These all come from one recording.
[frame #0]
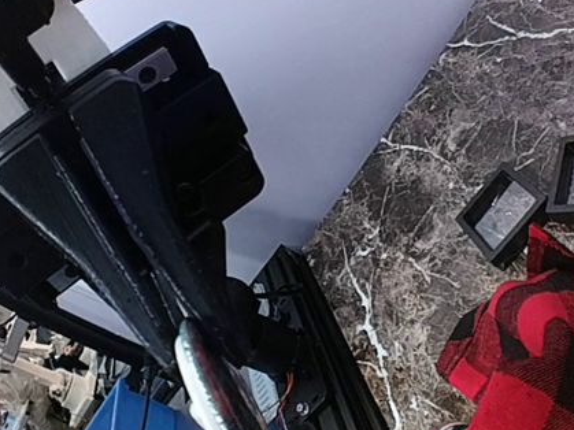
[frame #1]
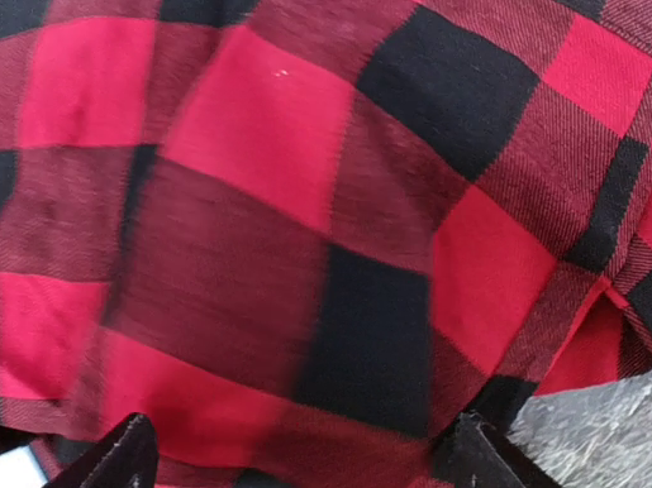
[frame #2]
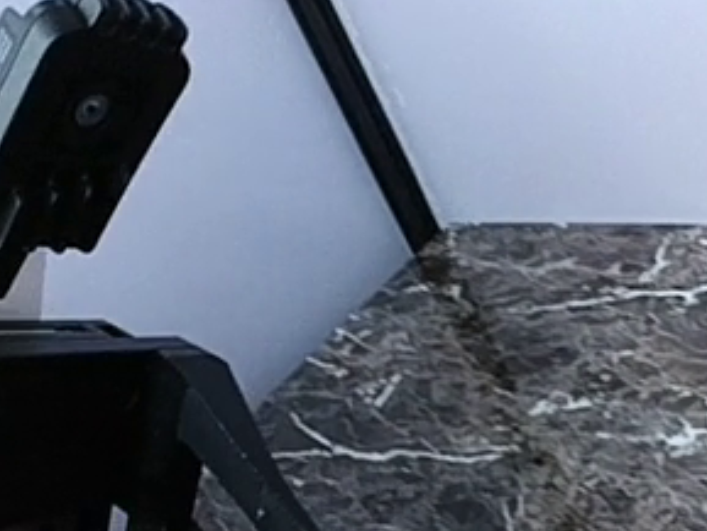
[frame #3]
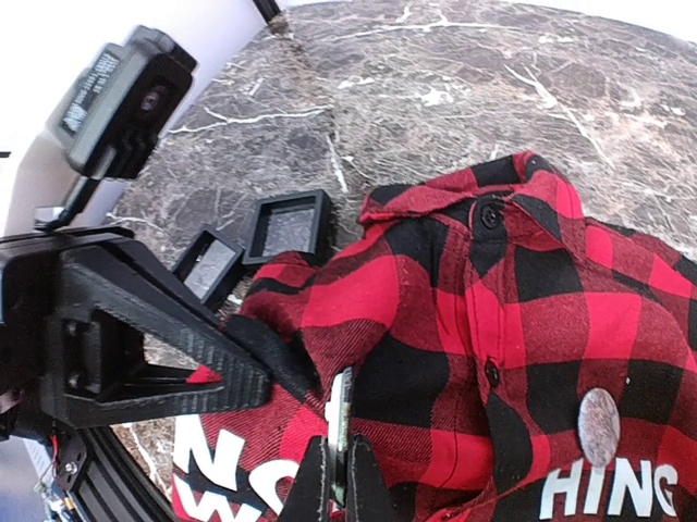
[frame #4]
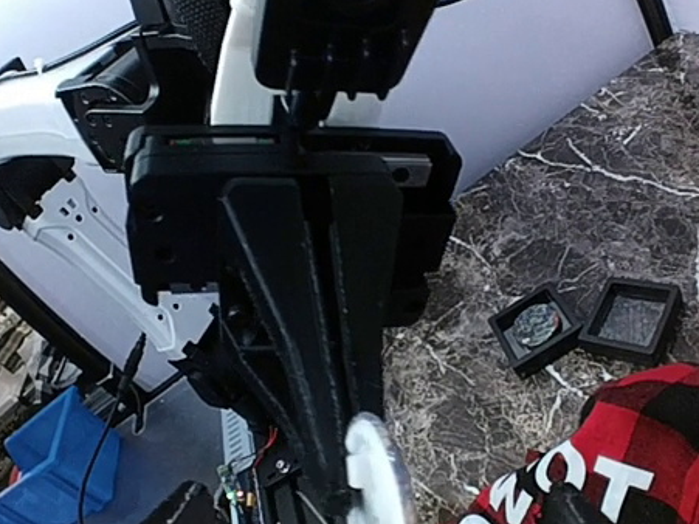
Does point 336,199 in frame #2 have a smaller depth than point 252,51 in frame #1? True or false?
False.
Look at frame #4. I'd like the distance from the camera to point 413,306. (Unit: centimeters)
18.4 cm.
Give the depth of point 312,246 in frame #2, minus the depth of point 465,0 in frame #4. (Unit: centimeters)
22.6 cm.
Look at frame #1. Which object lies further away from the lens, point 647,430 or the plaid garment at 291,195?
Point 647,430.
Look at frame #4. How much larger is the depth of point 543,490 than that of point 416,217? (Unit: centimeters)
9.0 cm.
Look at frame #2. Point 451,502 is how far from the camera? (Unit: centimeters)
52.0 cm.
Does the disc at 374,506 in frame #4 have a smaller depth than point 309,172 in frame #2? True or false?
True.
